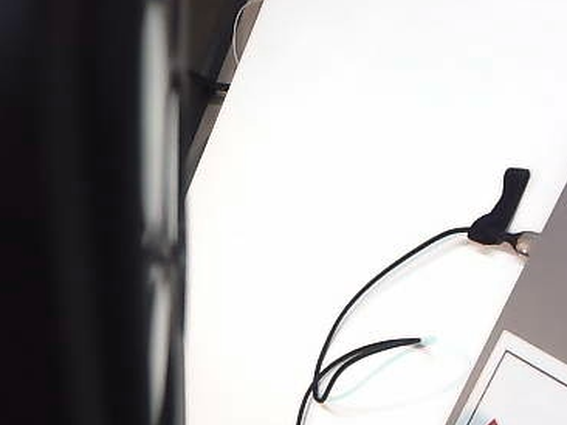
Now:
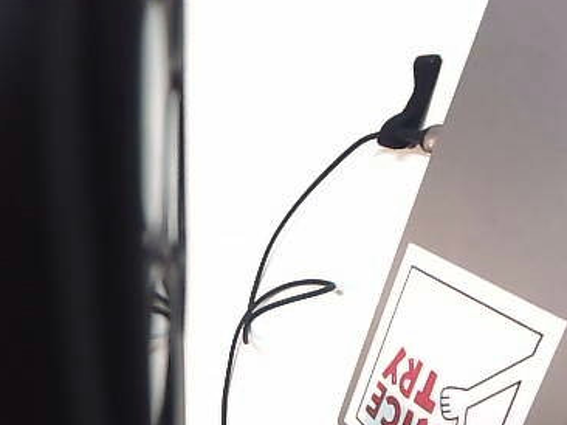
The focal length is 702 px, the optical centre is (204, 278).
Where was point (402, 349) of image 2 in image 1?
[493, 421]
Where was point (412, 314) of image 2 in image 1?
[505, 392]
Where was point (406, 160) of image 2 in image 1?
[494, 256]
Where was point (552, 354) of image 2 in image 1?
out of view
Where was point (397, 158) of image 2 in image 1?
[482, 252]
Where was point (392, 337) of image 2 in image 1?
[483, 409]
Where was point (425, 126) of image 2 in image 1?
[514, 230]
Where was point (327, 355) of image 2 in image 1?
[400, 415]
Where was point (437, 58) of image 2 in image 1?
[526, 172]
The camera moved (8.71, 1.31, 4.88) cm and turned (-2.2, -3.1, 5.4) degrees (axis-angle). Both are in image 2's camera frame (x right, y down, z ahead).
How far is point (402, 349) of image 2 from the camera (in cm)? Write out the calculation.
Match in image 1: (493, 421)
Lens distortion: small
Corrected for the turn = (493, 421) rotated by (2.2, 3.1, -5.4) degrees = (548, 366)
Parallax in x = 548 − 402 = 146 px
Pixels from centre = 548 − 204 = 344 px
Depth = (focal length × move right − pixels from centre × move ahead) ÷ parallax = (702 × 8.71 − 344 × 4.88) ÷ 146 = (6114.42 − 1678.72) ÷ 146 = 4435.7 ÷ 146 = 30.4 cm
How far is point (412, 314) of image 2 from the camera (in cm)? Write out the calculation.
Match in image 1: (505, 392)
Lens distortion: small
Corrected for the turn = (505, 392) rotated by (2.2, 3.1, -5.4) degrees = (558, 336)
Parallax in x = 558 − 412 = 146 px
Pixels from centre = 558 − 204 = 354 px
Depth = (focal length × move right − pixels from centre × move ahead) ÷ parallax = (702 × 8.71 − 354 × 4.88) ÷ 146 = (6114.42 − 1727.52) ÷ 146 = 4386.9 ÷ 146 = 30.0 cm
